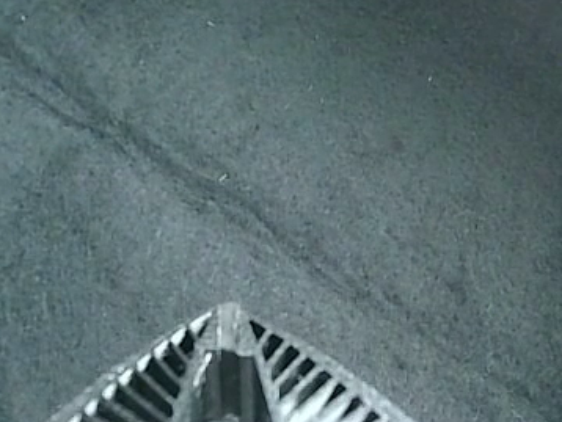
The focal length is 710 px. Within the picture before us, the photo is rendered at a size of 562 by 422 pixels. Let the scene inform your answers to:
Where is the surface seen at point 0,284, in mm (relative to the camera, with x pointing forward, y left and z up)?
(183, 71, -19)

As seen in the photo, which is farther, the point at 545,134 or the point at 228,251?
the point at 545,134

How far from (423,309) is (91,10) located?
145 mm

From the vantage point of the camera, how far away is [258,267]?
0.708 feet

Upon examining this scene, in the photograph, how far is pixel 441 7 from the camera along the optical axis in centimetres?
31.1

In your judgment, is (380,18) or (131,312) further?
(380,18)

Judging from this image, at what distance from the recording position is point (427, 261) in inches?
9.62

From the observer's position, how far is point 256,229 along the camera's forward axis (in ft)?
0.725

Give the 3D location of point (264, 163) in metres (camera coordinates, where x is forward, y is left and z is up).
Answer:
(0.234, 0.005, 0.015)

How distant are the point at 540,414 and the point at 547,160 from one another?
10.9 cm

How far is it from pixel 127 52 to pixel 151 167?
0.041 m

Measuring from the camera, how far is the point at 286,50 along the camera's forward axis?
10.24 inches

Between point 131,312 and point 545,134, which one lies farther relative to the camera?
point 545,134

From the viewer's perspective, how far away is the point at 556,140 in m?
0.302

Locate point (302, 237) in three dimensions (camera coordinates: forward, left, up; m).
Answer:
(0.227, -0.007, -0.009)

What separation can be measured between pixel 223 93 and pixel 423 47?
0.322 ft

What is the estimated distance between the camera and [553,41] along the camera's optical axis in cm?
33.5

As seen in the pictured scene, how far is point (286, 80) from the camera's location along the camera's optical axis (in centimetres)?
25.4

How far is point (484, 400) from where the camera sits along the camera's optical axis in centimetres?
22.8

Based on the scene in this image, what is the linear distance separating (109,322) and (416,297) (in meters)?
0.102
